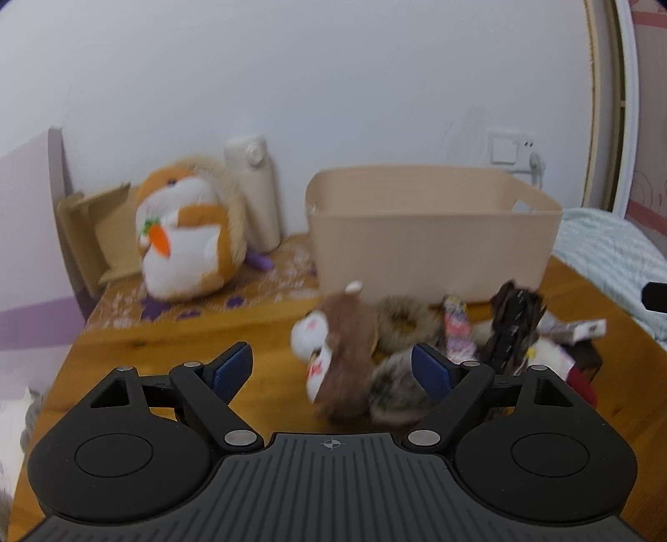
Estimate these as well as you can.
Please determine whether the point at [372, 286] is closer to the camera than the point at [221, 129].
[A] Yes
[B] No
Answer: A
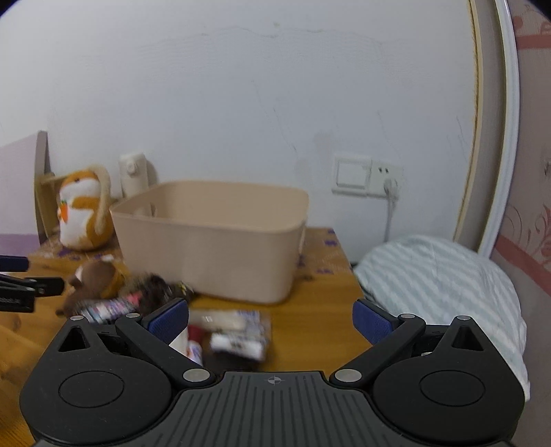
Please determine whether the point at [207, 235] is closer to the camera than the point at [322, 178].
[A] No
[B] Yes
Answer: B
